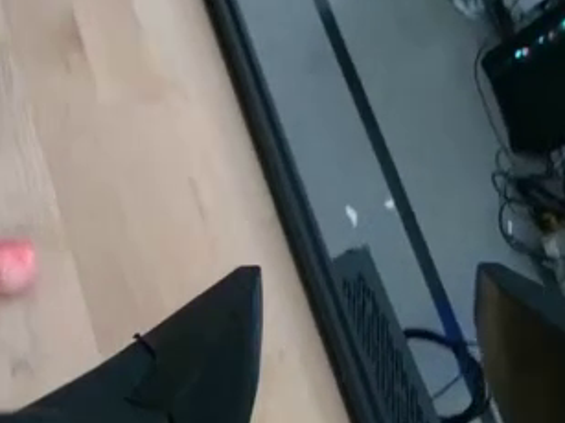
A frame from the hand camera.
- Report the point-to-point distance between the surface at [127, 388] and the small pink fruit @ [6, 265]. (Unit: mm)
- Around 285 mm.
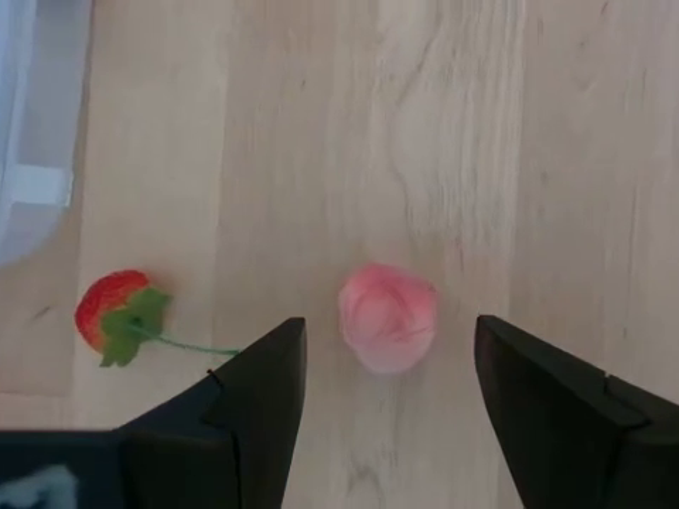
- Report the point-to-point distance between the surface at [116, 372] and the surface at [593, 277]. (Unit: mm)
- Around 156 mm.
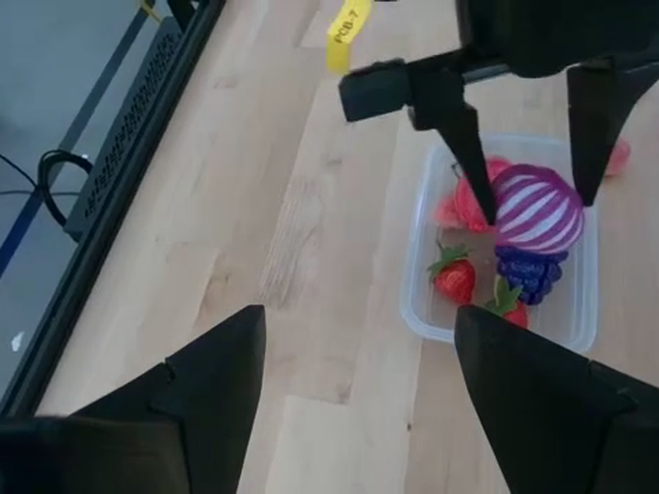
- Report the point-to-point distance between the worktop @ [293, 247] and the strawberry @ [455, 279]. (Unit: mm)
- Around 144 mm.
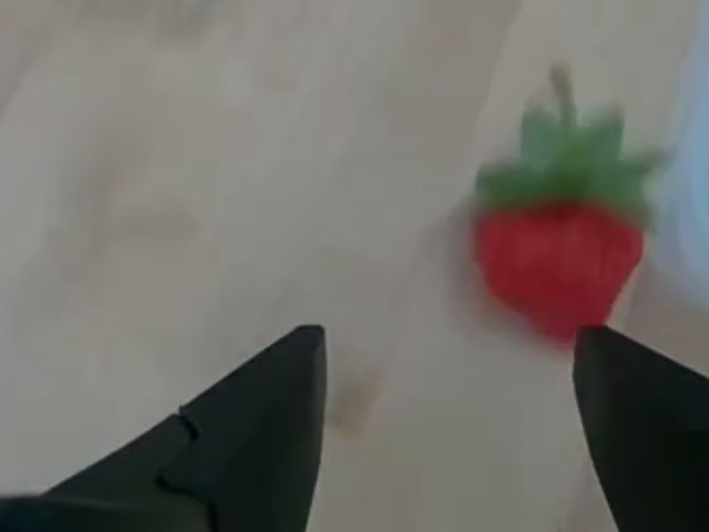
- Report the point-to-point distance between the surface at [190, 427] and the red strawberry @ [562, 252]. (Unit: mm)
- Around 81 mm.
